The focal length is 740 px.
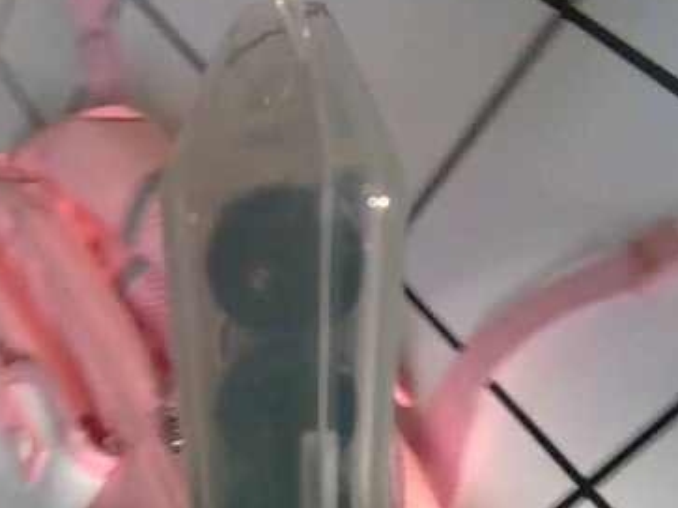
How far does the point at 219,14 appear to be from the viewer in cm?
31.7

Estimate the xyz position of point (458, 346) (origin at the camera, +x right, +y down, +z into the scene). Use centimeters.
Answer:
(3.9, 3.1, 24.7)

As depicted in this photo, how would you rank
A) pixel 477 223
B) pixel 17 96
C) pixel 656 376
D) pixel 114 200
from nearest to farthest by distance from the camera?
pixel 656 376 < pixel 477 223 < pixel 114 200 < pixel 17 96

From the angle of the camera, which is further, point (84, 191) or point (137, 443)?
point (84, 191)

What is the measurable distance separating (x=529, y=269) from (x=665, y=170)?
4.7 centimetres

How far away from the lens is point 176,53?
0.334 meters

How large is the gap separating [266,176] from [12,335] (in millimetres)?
282

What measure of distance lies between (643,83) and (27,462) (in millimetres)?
254

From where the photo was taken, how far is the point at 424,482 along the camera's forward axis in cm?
23.4

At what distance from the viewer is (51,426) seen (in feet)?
0.883

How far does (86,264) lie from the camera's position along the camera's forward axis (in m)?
0.298

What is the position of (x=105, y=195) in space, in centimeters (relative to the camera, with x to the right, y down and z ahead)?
(-9.4, -2.4, 29.1)

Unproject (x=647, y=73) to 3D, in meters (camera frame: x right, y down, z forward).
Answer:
(0.084, -0.049, 0.213)

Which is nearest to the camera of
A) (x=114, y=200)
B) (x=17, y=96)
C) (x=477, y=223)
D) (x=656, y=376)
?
(x=656, y=376)

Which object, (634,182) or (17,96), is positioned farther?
(17,96)

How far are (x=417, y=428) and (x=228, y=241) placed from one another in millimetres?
216

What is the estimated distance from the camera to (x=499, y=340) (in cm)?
23.8

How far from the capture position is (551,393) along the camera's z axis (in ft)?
0.750

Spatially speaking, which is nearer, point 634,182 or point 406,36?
point 634,182

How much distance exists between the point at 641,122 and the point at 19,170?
0.261 meters

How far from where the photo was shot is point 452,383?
0.808 feet

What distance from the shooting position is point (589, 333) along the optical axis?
22.2cm
